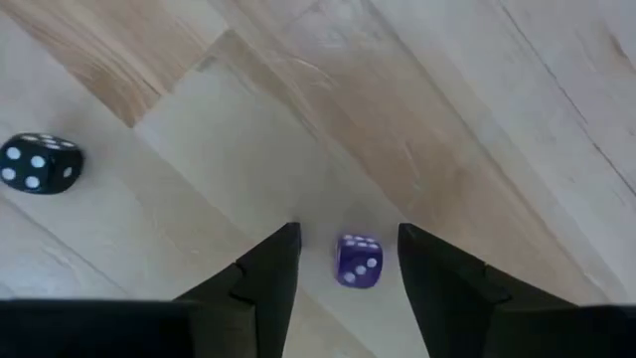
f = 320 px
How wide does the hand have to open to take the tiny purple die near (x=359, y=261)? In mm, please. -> 15 mm
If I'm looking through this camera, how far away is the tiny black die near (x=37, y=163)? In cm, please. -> 8.6 cm
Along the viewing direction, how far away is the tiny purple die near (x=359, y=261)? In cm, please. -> 10.4 cm
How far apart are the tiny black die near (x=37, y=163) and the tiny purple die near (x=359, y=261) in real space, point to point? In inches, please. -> 3.7 in
